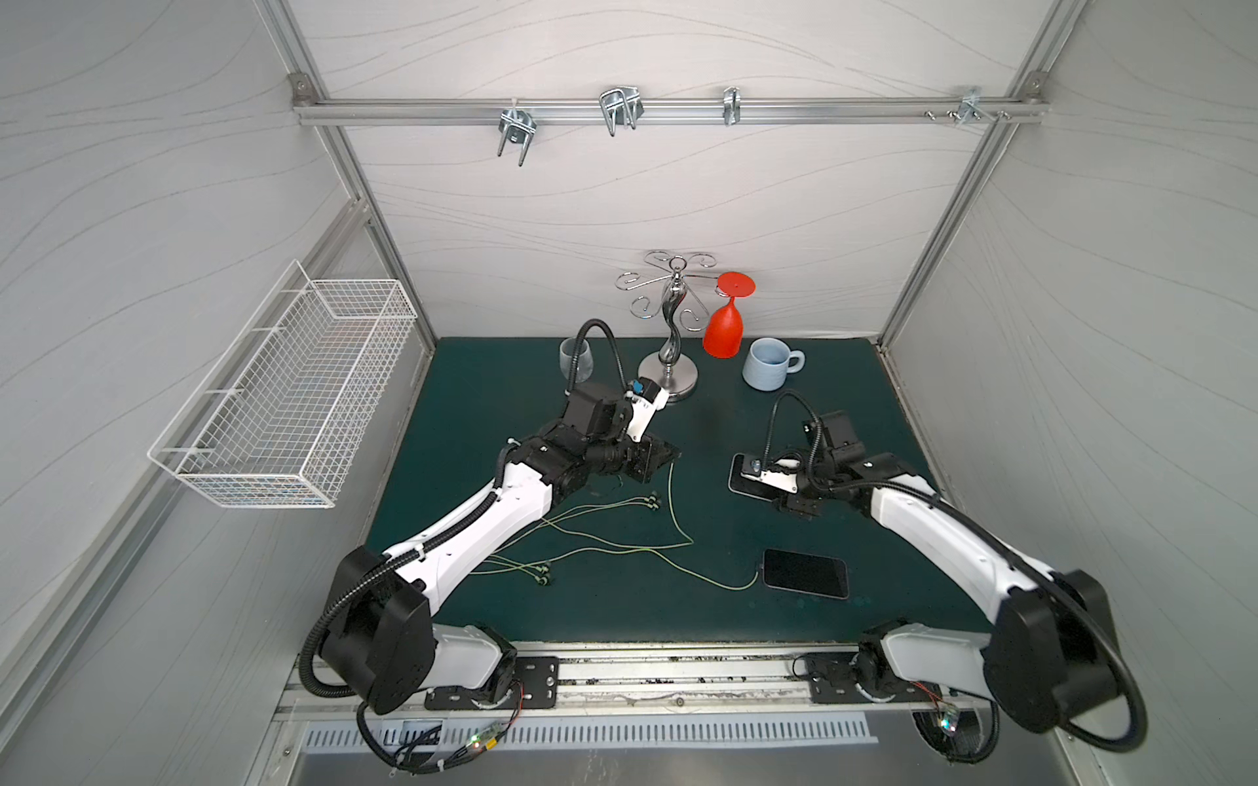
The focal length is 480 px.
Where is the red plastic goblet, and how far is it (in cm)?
(723, 338), 99.8 cm
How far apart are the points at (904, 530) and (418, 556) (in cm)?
52.6
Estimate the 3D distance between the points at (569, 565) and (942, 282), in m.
0.990
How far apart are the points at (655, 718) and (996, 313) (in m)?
0.928
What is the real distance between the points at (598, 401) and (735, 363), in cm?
61.2
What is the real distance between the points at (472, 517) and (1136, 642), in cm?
89.4
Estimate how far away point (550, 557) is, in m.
0.879
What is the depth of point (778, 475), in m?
0.754
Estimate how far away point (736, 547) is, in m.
0.900
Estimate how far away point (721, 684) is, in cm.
76.6
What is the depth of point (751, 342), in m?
1.119
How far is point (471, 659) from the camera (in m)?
0.588
